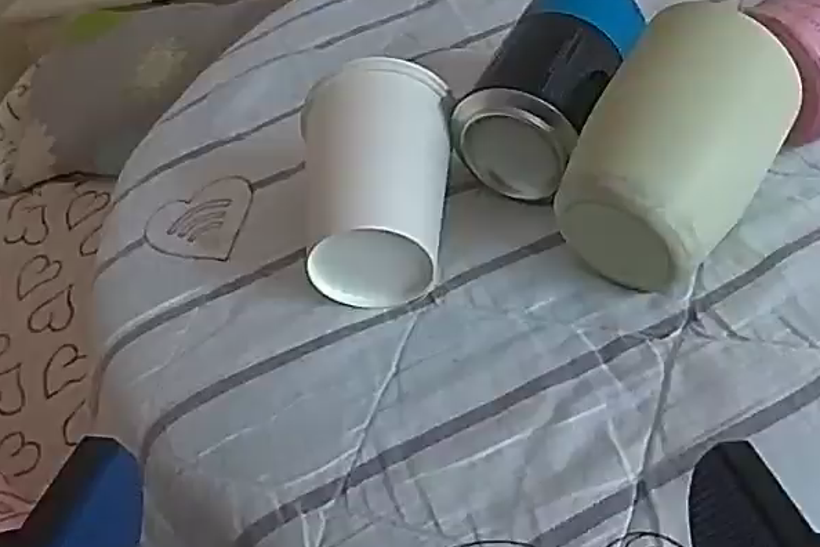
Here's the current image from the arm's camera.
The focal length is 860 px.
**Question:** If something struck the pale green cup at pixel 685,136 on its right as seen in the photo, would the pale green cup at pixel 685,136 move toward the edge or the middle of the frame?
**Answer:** the middle

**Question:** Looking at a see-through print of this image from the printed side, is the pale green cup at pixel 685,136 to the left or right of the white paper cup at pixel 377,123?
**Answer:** right

